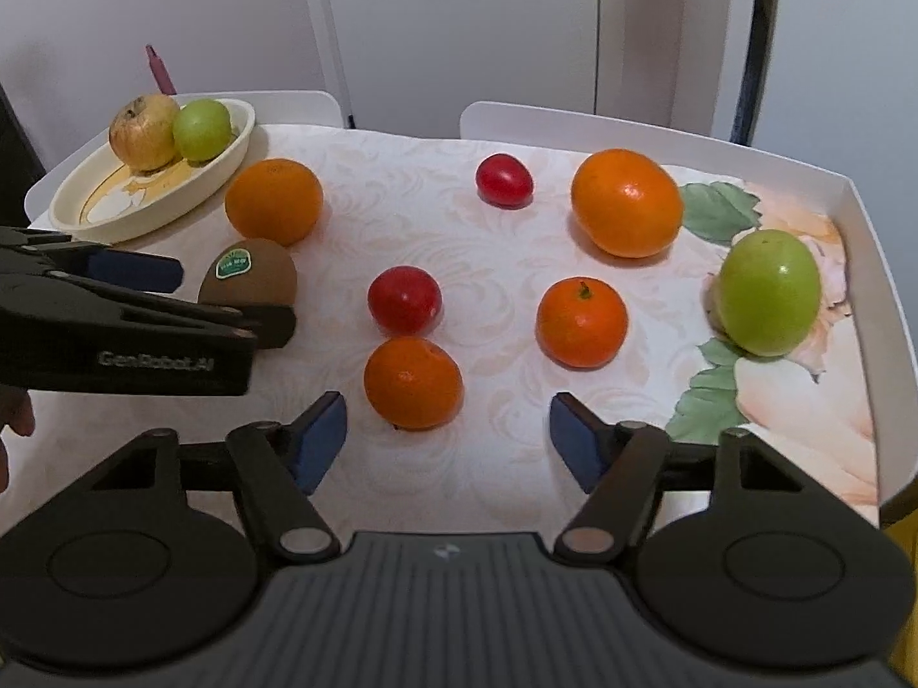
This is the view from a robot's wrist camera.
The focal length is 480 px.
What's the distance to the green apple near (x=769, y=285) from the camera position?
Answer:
Approximately 0.164 metres.
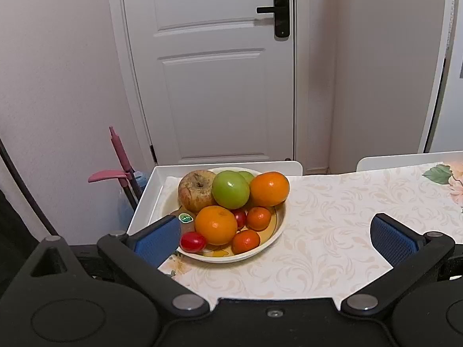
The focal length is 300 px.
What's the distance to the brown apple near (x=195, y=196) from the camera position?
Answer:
Approximately 0.414 metres.
